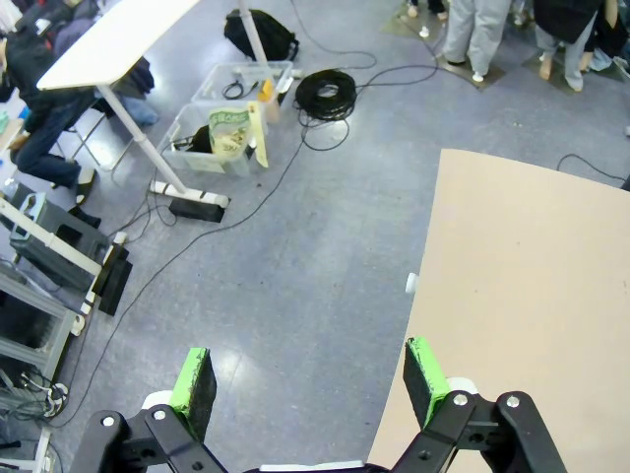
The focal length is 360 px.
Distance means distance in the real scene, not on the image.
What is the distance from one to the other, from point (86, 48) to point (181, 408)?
4.872 ft

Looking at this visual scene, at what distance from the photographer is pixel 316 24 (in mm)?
2352

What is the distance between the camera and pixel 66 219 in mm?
1540

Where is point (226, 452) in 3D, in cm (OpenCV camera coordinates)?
(-34.9, 84.1, 122.5)

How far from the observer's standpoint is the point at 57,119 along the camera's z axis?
65.86 inches

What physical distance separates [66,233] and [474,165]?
1.910 m

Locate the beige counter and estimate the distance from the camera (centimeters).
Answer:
(531, 295), 40.4 centimeters

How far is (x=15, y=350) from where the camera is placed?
1.273 metres

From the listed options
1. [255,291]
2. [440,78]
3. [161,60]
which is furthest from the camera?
[161,60]

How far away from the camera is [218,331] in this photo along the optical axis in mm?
1477

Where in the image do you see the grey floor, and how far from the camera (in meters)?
(295, 257), 1.555 meters

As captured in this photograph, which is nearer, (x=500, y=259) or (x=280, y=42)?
(x=500, y=259)

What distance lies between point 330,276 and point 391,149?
2.317ft

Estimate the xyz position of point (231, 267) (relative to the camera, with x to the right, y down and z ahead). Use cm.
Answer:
(-37.9, 12.0, 160.6)

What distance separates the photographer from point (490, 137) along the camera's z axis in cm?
160.5

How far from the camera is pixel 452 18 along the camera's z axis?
1647mm

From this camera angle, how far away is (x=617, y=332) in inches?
13.75

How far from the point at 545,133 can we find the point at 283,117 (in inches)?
57.16

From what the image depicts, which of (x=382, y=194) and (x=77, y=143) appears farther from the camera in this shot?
(x=77, y=143)
